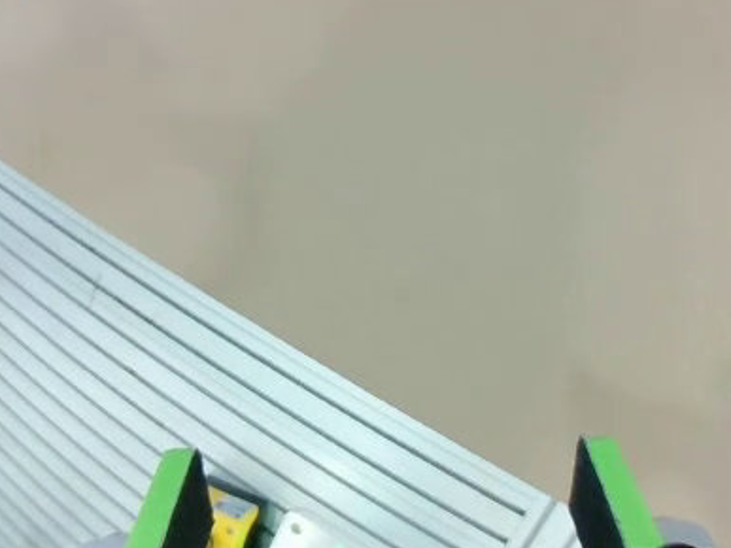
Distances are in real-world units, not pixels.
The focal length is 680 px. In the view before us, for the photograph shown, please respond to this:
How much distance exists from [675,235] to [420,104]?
17.0 centimetres

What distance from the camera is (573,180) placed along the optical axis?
38.0cm

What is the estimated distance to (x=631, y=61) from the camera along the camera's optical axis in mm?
363

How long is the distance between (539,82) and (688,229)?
12.1cm

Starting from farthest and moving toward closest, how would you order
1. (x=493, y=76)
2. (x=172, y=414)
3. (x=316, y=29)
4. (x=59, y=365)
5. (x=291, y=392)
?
(x=59, y=365) > (x=172, y=414) > (x=291, y=392) > (x=316, y=29) > (x=493, y=76)

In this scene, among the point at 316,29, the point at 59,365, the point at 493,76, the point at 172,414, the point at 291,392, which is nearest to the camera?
the point at 493,76

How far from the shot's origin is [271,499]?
0.620m

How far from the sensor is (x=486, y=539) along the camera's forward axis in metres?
0.550

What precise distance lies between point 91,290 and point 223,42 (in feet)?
1.137

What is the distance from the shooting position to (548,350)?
39.2 centimetres

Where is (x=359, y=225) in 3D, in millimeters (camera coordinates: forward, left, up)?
(428, 4, 30)

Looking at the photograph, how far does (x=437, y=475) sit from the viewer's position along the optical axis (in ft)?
1.844

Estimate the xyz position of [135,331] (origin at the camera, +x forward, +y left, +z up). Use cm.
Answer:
(66.7, 23.2, -5.8)

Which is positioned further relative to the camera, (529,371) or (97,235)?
(97,235)

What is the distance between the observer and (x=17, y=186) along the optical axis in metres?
0.722

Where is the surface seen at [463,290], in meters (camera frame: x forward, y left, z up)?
(0.408, -0.059, -0.010)

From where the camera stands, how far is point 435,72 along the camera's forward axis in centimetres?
40.5

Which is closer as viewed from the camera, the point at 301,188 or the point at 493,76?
the point at 493,76

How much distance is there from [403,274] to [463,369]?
68mm

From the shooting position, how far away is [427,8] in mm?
403

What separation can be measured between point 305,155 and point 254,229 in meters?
0.061

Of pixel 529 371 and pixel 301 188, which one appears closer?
pixel 529 371

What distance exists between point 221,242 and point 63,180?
0.163 m
